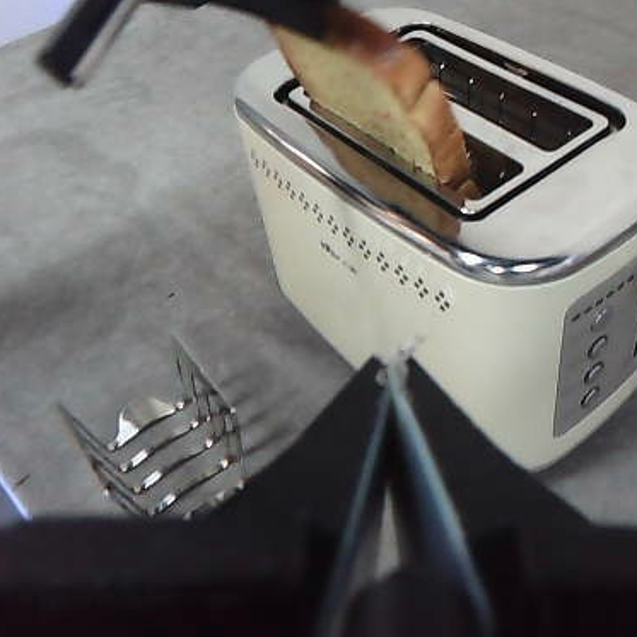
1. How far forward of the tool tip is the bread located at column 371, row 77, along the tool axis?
0.223 meters
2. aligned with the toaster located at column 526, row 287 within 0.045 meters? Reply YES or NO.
NO
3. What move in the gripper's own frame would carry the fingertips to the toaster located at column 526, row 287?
right 0.054 meters / down 0.071 meters / forward 0.179 meters
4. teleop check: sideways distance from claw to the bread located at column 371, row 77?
left 0.012 meters
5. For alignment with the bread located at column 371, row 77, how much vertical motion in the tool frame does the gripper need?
up 0.010 meters
